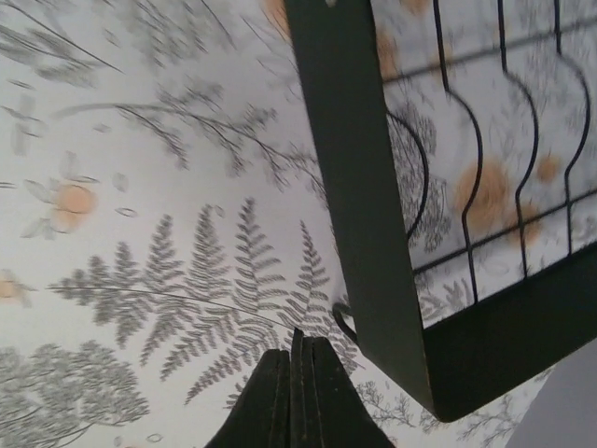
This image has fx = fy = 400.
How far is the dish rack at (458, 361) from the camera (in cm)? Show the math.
Real size ≈ 17.8 cm
Edge pixels: (479, 50), (479, 407)
Size in the image = 407 - 50 = 357 px
Depth = focal length × real size / size in the image = 400 × 17.8 / 357 = 19.9 cm
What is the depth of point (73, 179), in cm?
15.4
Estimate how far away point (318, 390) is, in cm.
6.7
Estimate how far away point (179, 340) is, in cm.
18.3
